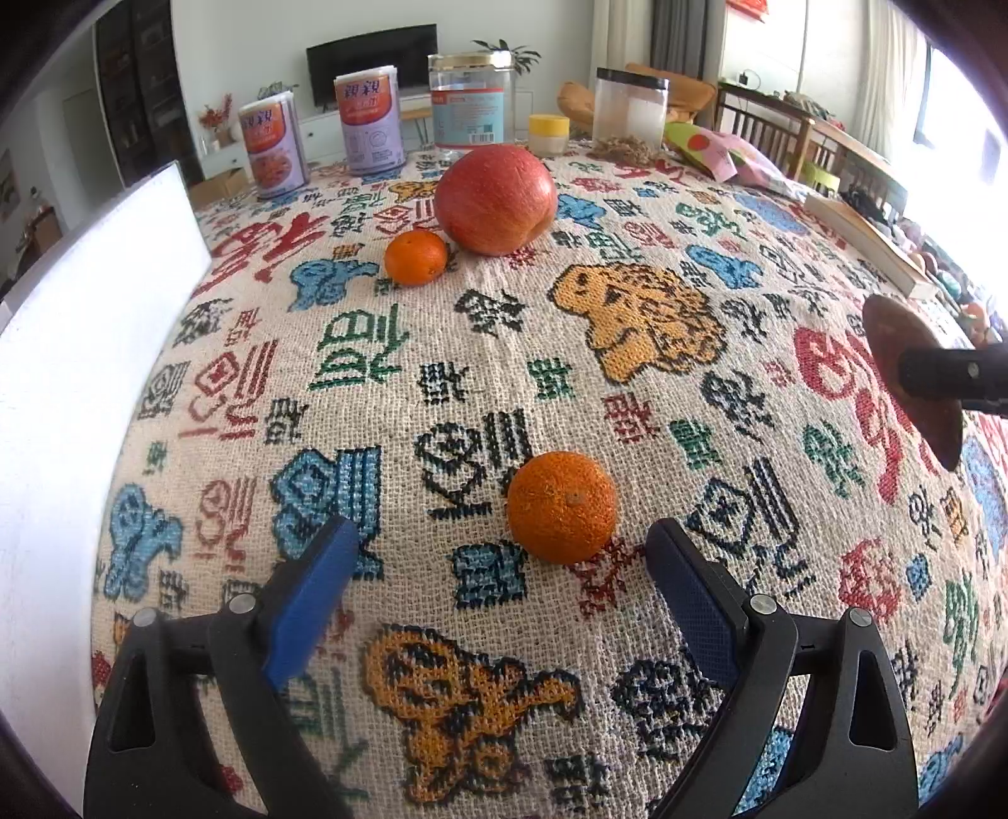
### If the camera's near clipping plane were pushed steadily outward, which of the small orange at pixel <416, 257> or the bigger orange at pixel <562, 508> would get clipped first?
The bigger orange

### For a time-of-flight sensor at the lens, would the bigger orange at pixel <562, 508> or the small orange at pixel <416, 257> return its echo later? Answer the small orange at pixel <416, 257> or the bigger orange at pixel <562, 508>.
The small orange

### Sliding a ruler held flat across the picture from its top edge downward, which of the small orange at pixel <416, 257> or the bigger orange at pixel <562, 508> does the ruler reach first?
The small orange

